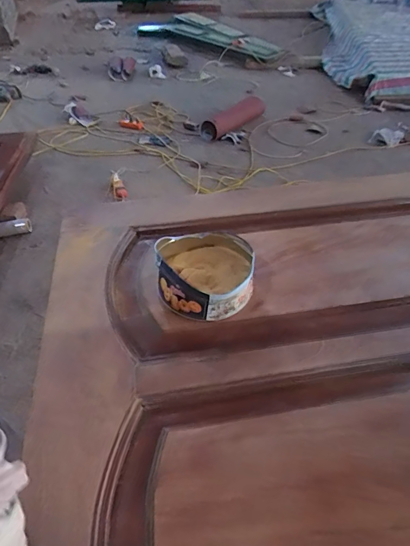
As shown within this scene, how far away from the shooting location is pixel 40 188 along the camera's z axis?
205.4 centimetres

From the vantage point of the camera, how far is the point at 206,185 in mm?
2209

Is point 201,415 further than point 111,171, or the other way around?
point 111,171

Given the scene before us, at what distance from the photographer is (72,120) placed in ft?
8.614

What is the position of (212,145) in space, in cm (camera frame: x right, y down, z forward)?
(5.1, -83.2, 246.6)

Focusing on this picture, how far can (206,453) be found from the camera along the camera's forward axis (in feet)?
1.392

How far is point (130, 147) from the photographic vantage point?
7.979 ft

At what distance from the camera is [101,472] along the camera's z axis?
404mm

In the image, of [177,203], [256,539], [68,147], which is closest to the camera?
[256,539]

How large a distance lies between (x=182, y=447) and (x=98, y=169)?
2095 mm

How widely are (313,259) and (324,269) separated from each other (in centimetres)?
2.9

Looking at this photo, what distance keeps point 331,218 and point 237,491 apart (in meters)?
0.528

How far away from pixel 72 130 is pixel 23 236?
3.645 ft

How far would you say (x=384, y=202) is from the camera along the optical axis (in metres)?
0.772

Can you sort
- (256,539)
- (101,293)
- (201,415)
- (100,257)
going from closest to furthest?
(256,539) < (201,415) < (101,293) < (100,257)

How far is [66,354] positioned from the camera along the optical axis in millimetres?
512

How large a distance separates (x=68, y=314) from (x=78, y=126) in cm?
240.0

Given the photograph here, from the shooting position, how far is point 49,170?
7.038 ft

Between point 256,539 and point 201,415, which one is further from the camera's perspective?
point 201,415

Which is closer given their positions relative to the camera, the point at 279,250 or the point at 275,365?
the point at 275,365

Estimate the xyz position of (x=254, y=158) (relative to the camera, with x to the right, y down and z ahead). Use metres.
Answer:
(0.309, -0.711, 2.356)

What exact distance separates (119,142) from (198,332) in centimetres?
218.8

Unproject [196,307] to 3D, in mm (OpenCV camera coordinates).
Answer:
(-12, 49, 536)
